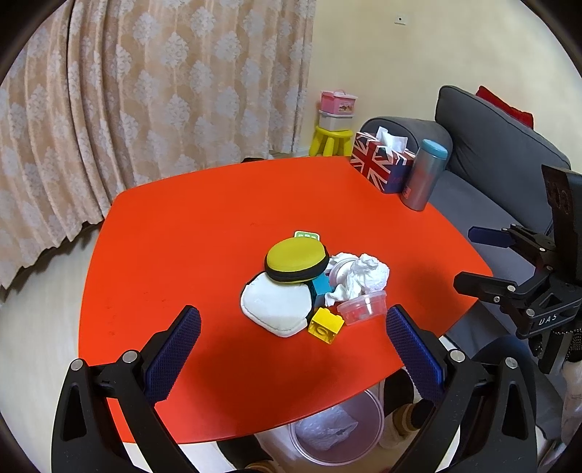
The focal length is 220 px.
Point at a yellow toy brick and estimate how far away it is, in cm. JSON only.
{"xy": [324, 326], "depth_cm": 22.2}
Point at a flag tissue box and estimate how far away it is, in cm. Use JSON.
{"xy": [385, 166], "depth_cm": 45.9}
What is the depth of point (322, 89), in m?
1.273
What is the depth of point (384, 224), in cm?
40.6
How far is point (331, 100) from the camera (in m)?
1.250
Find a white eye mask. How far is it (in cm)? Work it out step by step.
Location: (279, 307)
Endpoints: (241, 295), (308, 314)
Apparent size = sqrt((308 - 241)^2 + (314 - 295)^2) = 70 px
True size ≈ 8.1 cm
Depth = focal length * true size / apparent size = 220 * 8.1 / 70 = 25.5 cm
